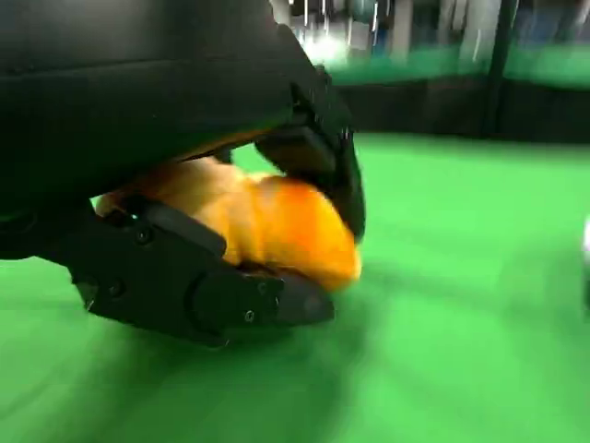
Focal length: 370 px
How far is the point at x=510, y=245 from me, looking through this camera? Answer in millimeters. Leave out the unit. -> 199
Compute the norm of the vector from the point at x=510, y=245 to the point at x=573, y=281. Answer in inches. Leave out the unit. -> 1.6
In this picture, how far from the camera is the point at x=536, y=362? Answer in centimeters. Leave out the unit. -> 12.1
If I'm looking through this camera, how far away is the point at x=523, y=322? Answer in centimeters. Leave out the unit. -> 14.0
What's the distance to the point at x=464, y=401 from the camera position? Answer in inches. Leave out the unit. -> 4.3
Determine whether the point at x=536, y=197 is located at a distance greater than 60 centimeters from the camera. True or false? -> False.
